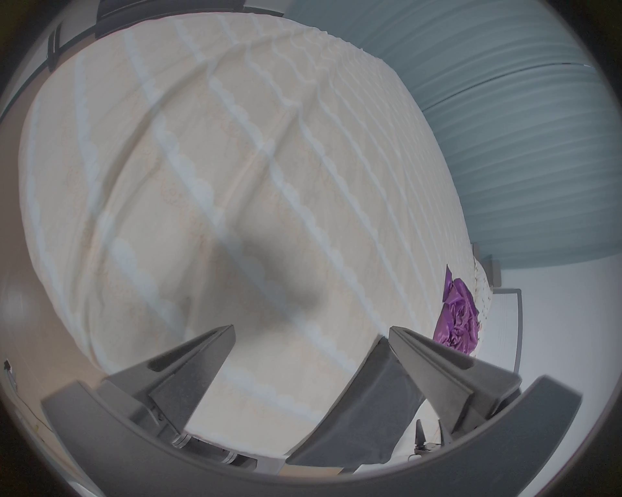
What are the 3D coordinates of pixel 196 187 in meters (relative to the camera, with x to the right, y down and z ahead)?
(-0.090, -0.048, 0.114)

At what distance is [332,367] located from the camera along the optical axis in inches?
6.71

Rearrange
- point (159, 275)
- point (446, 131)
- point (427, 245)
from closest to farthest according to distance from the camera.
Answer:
1. point (159, 275)
2. point (427, 245)
3. point (446, 131)

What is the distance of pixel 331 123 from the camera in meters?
0.211

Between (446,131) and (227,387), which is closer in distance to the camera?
(227,387)

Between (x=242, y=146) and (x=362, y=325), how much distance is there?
0.248 m

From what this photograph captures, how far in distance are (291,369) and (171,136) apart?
0.240 meters

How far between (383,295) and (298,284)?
0.148m

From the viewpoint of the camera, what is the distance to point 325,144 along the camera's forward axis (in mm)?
198

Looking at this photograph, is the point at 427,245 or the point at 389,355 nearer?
the point at 389,355

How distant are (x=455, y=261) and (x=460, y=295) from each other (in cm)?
22.4

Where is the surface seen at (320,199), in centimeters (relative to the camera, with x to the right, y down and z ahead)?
(1.2, -5.5, 18.4)

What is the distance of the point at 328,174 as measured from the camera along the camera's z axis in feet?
0.639

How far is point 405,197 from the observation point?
1.023ft

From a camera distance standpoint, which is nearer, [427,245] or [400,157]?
[400,157]

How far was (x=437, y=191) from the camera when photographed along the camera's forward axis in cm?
50.0

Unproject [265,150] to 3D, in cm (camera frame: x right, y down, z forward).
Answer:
(-4.4, -9.7, 14.9)

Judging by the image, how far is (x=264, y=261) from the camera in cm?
14.2

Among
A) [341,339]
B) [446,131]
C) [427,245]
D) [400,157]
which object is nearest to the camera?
[341,339]

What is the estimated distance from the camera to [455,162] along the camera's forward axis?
98.5cm

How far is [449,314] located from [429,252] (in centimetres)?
22.4

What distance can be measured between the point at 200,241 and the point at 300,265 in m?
0.091

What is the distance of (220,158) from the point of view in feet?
0.411
